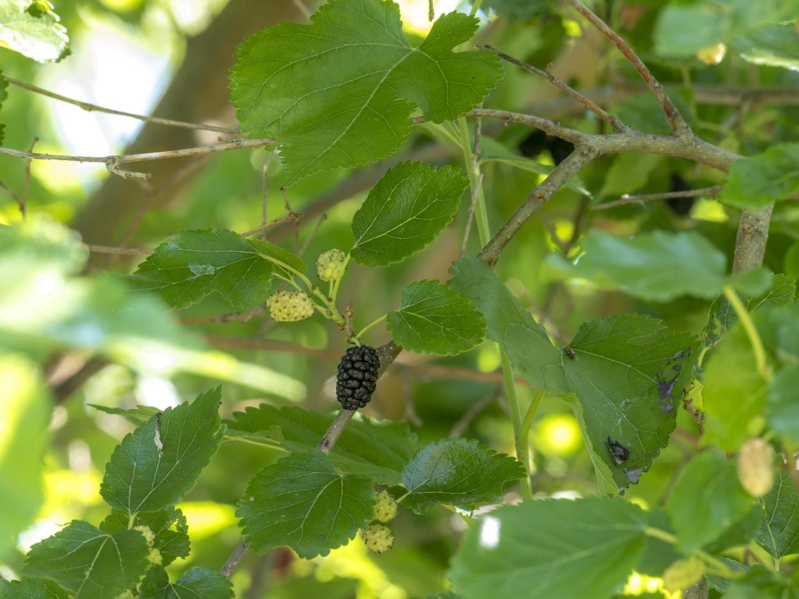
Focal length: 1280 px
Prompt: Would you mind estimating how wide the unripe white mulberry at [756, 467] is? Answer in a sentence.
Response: A gripper closing on the unripe white mulberry at [756, 467] needs an opening of about 0.9 cm.

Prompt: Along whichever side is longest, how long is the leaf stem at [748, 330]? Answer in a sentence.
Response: The length of the leaf stem at [748, 330] is about 2.7 cm.

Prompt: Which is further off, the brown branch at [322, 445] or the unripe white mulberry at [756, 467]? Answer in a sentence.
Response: Looking at the brown branch at [322, 445] and the unripe white mulberry at [756, 467], the one further back is the brown branch.

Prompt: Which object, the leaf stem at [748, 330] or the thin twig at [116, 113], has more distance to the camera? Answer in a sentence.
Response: As for the leaf stem at [748, 330] and the thin twig at [116, 113], the farther away is the thin twig.

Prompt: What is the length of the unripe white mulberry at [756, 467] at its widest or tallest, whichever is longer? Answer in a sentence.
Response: The estimate for the length of the unripe white mulberry at [756, 467] is 1.5 cm.

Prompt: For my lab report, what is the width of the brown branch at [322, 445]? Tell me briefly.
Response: The brown branch at [322, 445] is roughly 0.5 cm across.

